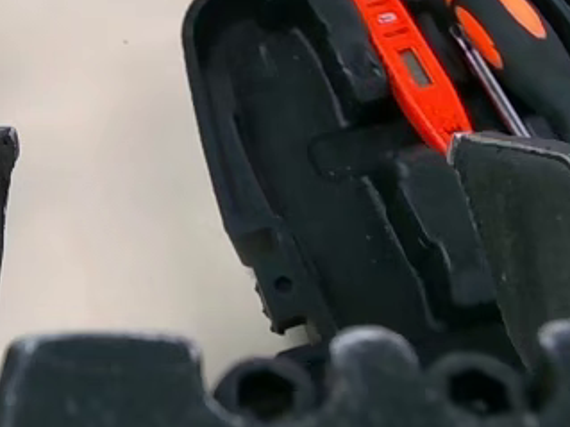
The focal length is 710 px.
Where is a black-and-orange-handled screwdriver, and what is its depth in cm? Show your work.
Position in the image: (508, 31)
Opposite edges: (499, 78), (556, 35)
Size in the image = √((556 − 499)² + (78 − 35)²) = 71 px
Physical size ≈ 2.4 cm
Distance = focal length × physical size ÷ size in the image = 710 × 2.4 ÷ 71 = 24.0 cm
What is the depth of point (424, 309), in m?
0.204
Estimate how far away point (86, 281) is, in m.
0.226
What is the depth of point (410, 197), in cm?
20.8
